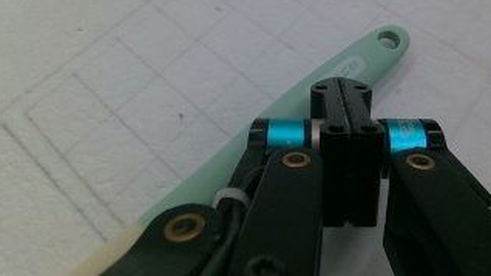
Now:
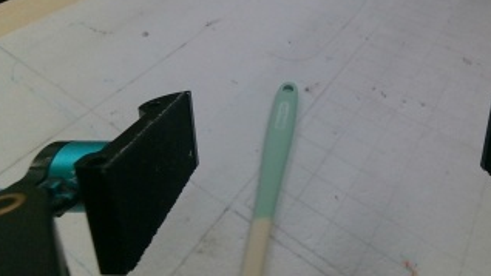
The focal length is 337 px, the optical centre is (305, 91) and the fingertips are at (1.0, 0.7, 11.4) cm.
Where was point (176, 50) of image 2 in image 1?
out of view
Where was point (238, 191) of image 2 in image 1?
[23, 92]
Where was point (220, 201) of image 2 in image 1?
out of view
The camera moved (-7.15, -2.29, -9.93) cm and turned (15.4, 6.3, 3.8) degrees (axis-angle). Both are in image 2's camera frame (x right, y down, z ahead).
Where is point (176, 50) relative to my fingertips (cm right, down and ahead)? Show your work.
Match in image 1: out of view, so can't triangulate
Depth by eye ≈ 28.5 cm
Right of the camera = (x − centre x) × depth / focal length = (176 − 305) × 28.5 / 337 = -10.9 cm
Down from the camera = (y − centre y) × depth / focal length = (50 − 91) × 28.5 / 337 = -3.5 cm
From the fingertips = (right, down, depth) − fingertips = (-10.9, -3.5, 28.5) − (1.0, 0.7, 11.4) = (-11.9, -4.2, 17.1) cm
Would closing now pinch that exact spot? no
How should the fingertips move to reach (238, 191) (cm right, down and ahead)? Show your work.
Match in image 1: (23, 92)
Lens distortion: small
Without the rotation = (23, 92) rotated by (-15.4, -6.3, -3.8) degrees = (-59, 214)
Disparity in x = -59 − 238 = -297 px
Pixels from centre = -59 − 305 = -364 px
Depth = (focal length × move right − pixels from centre × move ahead) / disparity = (337 × (-7.15) − (-364) × (-9.93)) / (-297) = (-2409.55 − 3614.52) / (-297) = -6024.07 / (-297) = 20.3 cm
Right of the camera = (x − centre x) × depth / focal length = (238 − 305) × 20.3 / 337 = -4.0 cm
Down from the camera = (y − centre y) × depth / focal length = (191 − 91) × 20.3 / 337 = 6.0 cm
From the fingertips = (right, down, depth) − fingertips = (-4.0, 6.0, 20.3) − (1.0, 0.7, 11.4) = (-5.0, 5.3, 8.9) cm
Would closing now pinch that exact spot? no
